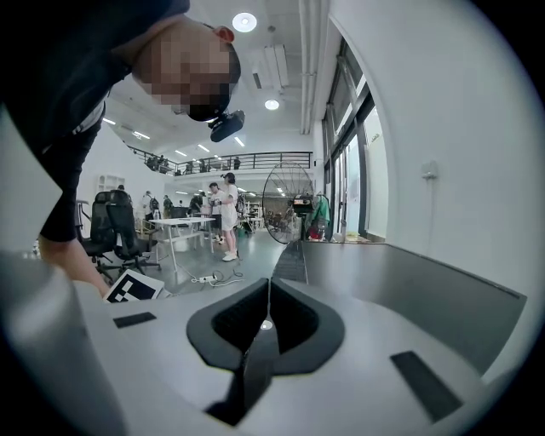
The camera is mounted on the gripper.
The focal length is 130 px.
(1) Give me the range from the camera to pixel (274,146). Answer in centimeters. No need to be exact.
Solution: 490
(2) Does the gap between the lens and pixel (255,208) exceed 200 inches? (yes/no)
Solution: yes
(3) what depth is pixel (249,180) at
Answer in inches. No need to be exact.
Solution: 207
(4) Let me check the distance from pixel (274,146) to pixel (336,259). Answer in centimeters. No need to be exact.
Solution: 539
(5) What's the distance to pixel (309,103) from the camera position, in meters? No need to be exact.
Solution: 3.30
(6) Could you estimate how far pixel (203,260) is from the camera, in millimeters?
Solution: 2215
